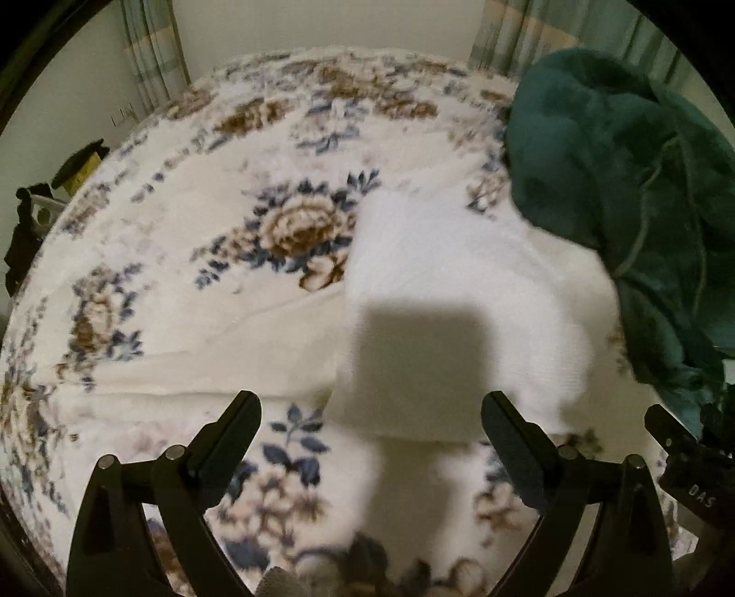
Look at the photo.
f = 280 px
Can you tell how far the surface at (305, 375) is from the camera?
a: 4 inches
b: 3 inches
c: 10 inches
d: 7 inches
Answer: c
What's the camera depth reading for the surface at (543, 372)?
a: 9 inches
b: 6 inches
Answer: a
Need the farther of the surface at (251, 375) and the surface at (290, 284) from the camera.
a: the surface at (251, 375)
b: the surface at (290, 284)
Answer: b
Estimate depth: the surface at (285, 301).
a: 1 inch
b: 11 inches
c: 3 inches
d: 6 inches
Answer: b
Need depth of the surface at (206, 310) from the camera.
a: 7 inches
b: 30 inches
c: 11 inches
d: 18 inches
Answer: c
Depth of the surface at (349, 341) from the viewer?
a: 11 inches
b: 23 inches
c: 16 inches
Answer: a
